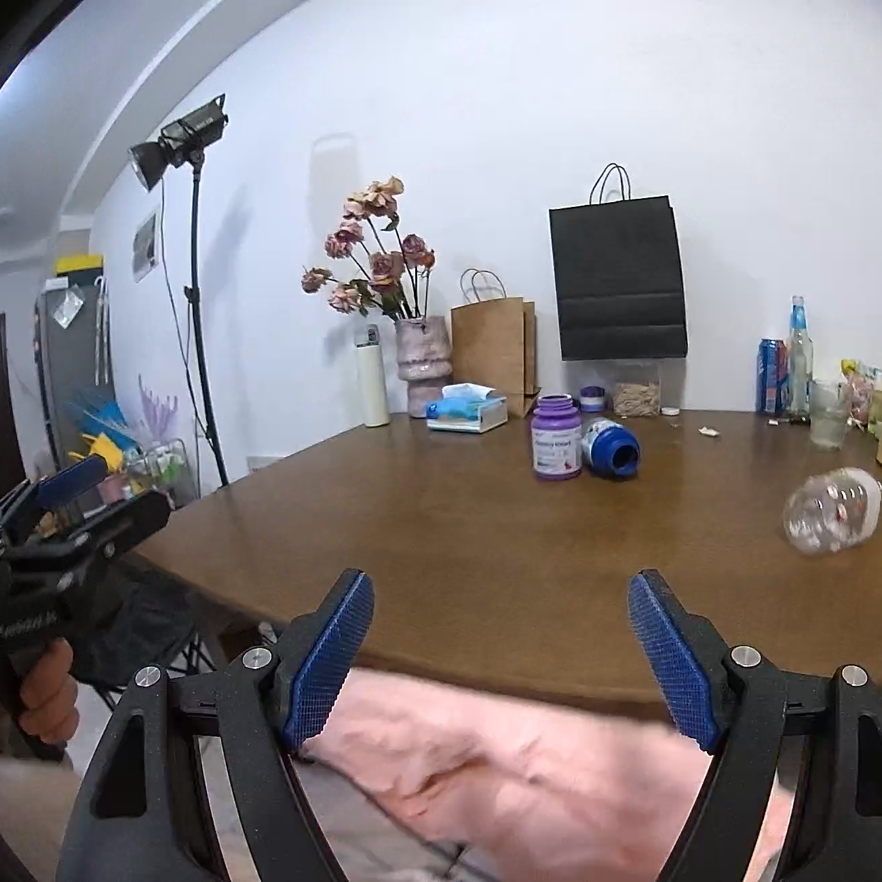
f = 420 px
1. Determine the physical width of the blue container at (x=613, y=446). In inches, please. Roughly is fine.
3
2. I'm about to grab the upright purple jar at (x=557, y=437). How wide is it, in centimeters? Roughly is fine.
6
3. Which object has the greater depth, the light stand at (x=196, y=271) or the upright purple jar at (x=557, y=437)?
light stand
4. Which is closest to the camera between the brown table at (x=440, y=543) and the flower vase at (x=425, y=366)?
brown table
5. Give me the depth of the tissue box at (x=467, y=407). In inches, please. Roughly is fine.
30
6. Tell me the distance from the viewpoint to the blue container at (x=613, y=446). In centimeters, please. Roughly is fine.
47
